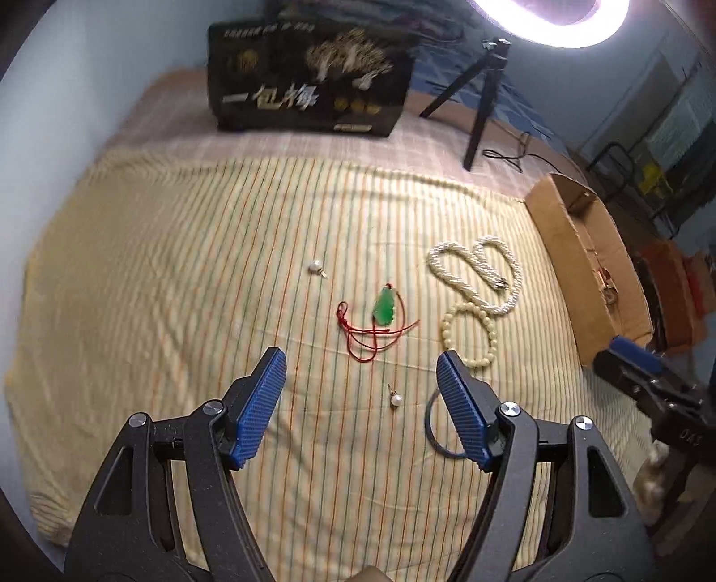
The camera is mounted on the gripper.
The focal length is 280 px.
Operator: camera to the striped bedspread near [179, 278] distance pls
Roughly is fine.
Robot: about 8 in
Operator: distance from camera to point [385, 433]? Roughly is fine.
Robot: about 7 in
Operator: How far does the camera sit from point [317, 287]? Roughly is fine.
Robot: about 9 in
